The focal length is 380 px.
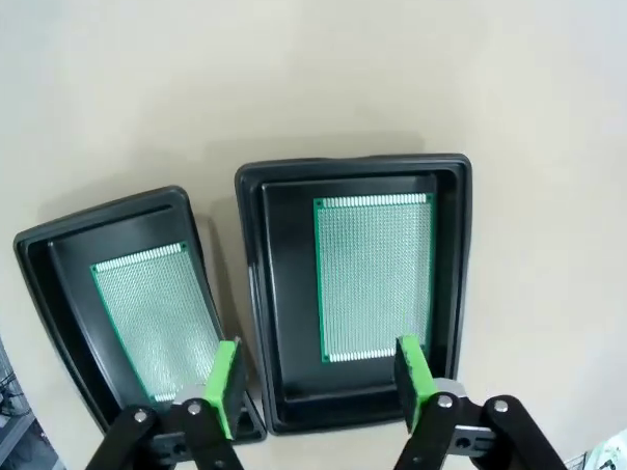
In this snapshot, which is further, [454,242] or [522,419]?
[454,242]

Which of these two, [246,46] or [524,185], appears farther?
[524,185]

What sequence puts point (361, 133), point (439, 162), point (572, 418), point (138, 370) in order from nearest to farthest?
point (439, 162), point (361, 133), point (138, 370), point (572, 418)

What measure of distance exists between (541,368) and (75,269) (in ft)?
1.318

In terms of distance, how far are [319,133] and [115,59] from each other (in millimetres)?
144

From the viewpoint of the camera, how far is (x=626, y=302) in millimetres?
286

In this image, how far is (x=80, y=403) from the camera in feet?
0.862

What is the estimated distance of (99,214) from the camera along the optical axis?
0.640 feet

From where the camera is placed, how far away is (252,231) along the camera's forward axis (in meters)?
0.212

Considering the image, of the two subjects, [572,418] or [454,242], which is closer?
[454,242]

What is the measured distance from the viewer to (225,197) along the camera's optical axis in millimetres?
231

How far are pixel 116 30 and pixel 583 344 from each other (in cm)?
47.5

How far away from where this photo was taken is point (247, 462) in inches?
11.34

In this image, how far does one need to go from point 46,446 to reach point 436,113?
6.946 ft

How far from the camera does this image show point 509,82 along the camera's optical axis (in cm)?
22.5

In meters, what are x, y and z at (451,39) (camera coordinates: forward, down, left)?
(0.216, -0.131, -0.091)

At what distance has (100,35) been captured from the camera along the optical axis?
0.645 feet

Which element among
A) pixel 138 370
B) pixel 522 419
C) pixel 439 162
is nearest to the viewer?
pixel 522 419

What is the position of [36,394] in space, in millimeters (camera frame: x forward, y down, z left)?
(258, 148, 259)

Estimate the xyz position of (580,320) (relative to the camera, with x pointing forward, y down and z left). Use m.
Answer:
(0.282, 0.079, -0.250)

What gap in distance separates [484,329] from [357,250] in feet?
0.420

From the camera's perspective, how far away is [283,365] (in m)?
0.264

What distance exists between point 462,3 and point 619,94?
0.170 metres
